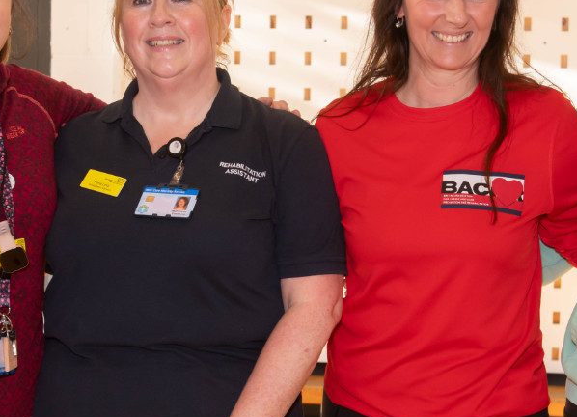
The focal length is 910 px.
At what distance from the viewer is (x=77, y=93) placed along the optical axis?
2099 mm

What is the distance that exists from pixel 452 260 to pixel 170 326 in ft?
1.81

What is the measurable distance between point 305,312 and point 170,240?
0.92 ft

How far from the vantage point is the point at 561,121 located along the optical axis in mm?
1861

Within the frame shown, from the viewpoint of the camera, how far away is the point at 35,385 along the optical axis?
1764 mm

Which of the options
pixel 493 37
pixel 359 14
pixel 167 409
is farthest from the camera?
pixel 359 14

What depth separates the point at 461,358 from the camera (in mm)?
1723

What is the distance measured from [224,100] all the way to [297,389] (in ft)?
1.90

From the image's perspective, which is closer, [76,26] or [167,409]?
[167,409]

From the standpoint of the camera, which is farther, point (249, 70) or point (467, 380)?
point (249, 70)

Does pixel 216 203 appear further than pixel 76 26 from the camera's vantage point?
No

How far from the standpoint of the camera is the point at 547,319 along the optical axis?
4.44 metres

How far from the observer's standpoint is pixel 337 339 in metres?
1.88

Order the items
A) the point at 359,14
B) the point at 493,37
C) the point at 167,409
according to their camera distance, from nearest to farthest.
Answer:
the point at 167,409, the point at 493,37, the point at 359,14

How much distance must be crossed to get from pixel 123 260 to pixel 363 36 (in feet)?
10.3

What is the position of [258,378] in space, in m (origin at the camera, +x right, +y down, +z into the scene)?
(-0.05, 0.31, 1.63)

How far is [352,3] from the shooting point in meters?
4.49

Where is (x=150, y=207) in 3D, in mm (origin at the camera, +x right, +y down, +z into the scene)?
(-252, -2, 1668)

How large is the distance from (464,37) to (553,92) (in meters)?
0.23

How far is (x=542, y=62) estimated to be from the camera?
441 centimetres

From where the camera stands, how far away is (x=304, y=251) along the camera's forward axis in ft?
5.57

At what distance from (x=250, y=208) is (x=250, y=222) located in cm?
3

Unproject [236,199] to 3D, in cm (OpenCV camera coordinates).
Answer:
(-10, -2, 169)
